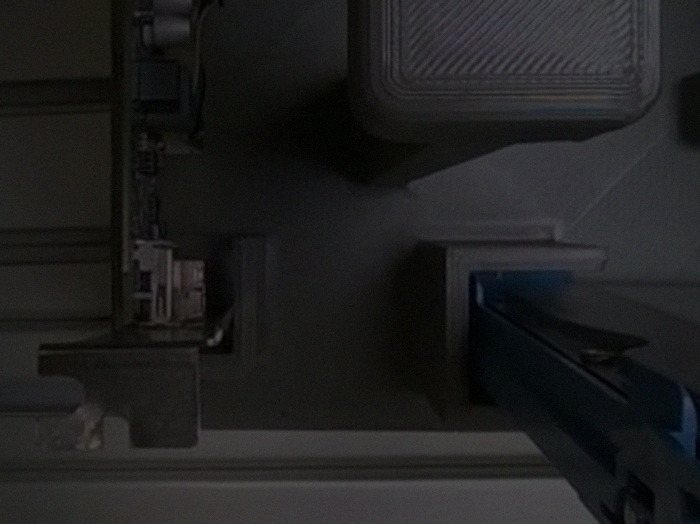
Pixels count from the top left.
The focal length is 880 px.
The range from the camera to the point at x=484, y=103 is 8 cm.
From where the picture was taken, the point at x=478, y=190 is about 22 cm away.
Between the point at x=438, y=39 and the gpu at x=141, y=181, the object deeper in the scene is the gpu at x=141, y=181.
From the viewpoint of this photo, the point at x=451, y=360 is 19 cm away.
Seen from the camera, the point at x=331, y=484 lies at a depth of 23 cm.
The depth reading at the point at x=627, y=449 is 10 cm.
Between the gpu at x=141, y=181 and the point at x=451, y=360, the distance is 7 cm.
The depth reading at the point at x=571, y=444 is 12 cm.
